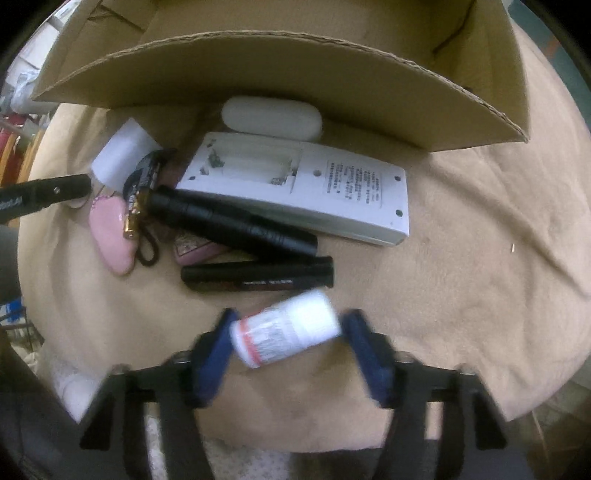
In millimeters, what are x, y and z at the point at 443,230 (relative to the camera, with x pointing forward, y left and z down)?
(119, -93, -15)

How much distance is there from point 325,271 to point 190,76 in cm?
12.0

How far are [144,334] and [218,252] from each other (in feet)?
0.257

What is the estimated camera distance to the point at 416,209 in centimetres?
12.0

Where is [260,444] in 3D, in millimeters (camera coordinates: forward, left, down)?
(115, 23, 131)

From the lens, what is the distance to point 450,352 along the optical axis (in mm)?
115

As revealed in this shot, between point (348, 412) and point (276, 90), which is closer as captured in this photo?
point (276, 90)

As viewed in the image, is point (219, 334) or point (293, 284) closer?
point (219, 334)

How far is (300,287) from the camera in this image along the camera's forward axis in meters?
0.115

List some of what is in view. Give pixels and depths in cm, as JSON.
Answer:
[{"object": "black torch", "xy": [236, 222], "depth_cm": 10.3}, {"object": "white remote", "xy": [314, 188], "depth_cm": 10.4}, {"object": "white oval case", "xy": [272, 116], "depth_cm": 9.9}, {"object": "black tube", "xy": [259, 277], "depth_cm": 11.2}, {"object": "red-striped label", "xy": [284, 329], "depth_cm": 9.6}, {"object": "pink case", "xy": [109, 229], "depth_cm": 10.5}]

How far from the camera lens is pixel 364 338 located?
0.290ft

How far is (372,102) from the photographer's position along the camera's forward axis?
0.078 meters

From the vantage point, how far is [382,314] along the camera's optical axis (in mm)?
118

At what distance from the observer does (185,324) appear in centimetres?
12.0

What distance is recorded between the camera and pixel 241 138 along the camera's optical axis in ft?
0.367

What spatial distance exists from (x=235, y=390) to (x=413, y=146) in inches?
7.49

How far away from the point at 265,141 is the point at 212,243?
62 mm
